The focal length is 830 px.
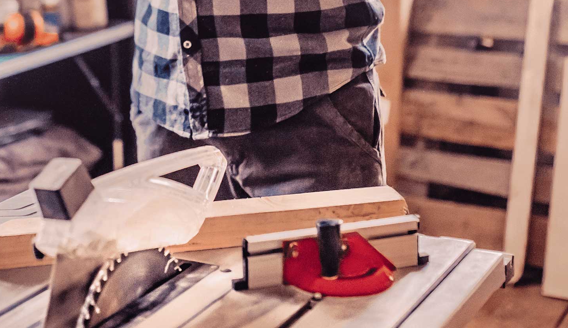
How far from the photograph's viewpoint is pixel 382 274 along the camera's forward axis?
3.49 feet

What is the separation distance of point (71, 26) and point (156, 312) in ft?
6.42

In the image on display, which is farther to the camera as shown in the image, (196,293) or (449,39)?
(449,39)

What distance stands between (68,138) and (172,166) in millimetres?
1983

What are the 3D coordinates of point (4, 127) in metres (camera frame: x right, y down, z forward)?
(-0.90, -0.12, 2.63)

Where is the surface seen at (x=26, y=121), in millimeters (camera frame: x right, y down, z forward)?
(-848, -141, 2710)

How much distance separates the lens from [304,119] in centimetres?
143

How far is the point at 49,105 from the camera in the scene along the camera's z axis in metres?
2.93

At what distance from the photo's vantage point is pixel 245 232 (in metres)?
1.18

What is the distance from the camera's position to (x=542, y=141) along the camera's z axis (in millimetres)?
2697

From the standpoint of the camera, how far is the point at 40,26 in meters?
2.53

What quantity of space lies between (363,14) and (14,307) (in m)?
0.76

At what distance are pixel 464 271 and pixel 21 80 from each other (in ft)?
7.05

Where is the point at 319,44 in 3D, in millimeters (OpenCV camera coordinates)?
(60, -205, 1419)

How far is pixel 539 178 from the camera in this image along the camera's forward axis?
273 cm

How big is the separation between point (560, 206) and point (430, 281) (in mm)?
1703

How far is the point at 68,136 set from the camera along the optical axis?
2.90 metres

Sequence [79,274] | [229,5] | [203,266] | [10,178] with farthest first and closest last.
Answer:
[10,178], [229,5], [203,266], [79,274]

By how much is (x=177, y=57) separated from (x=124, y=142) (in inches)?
65.2

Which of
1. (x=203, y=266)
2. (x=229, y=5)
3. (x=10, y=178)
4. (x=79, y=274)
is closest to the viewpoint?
(x=79, y=274)

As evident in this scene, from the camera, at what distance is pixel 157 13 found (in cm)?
146

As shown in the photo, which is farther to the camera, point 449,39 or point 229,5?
point 449,39

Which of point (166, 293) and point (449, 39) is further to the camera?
point (449, 39)
